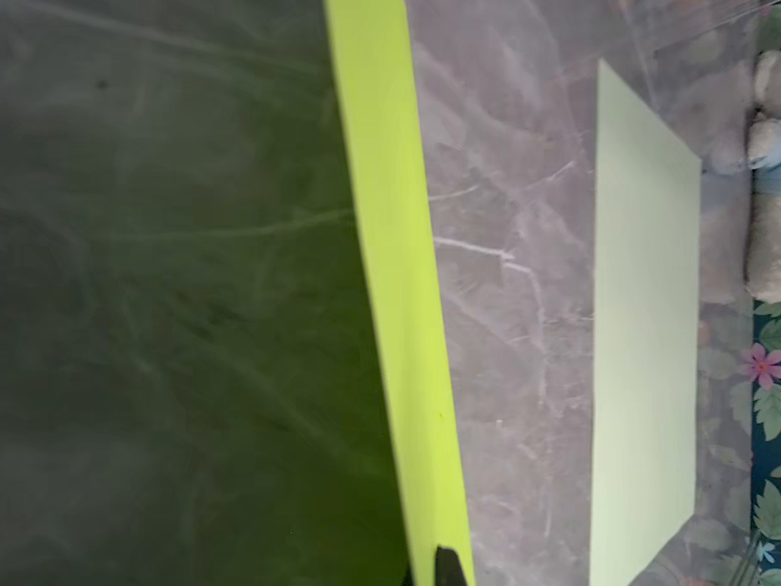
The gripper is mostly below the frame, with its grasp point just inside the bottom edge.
How much approach distance remains between the fingertips and the paper at (648, 171), in centimetres? -> Approximately 25.7 centimeters
L/R offset to the paper at (648, 171) from the tips, in centimetres? -> 14.7 centimeters to the right
Looking through the wrist camera, do I go up or down to face the paper at (648, 171) head-on? -> Up
